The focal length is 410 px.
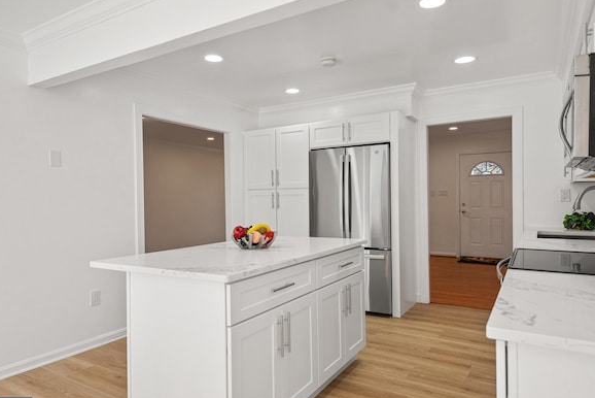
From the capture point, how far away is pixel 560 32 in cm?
293

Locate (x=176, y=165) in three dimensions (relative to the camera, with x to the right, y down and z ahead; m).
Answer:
(-2.37, -0.66, 7.95)

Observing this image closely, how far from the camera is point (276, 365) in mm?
1997

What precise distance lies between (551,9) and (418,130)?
2.09 m

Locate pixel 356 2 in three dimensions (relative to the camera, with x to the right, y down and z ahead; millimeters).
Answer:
(353, -1172, 2445)

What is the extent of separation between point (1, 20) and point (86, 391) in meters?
2.45

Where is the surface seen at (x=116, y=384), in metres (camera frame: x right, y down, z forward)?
(-1.20, 1.22, 2.67)

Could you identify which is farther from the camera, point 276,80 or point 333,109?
point 333,109

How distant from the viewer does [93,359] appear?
121 inches

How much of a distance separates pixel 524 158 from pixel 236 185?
316 centimetres

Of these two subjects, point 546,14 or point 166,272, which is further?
point 546,14

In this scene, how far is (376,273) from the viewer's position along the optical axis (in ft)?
13.9

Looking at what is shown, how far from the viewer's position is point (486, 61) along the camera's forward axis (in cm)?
359

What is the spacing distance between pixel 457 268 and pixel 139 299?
19.5ft

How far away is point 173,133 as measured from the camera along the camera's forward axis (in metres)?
6.91

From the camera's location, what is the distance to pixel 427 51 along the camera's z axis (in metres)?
3.30

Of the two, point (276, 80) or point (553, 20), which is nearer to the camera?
point (553, 20)

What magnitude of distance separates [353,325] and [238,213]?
2.53 meters

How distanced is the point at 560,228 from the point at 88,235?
4.21 meters

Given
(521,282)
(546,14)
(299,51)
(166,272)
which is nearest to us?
(521,282)

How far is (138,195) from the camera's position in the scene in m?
3.71

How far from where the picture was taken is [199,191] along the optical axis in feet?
27.8

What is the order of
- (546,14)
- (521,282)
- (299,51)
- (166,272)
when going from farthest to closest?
(299,51) > (546,14) > (166,272) > (521,282)
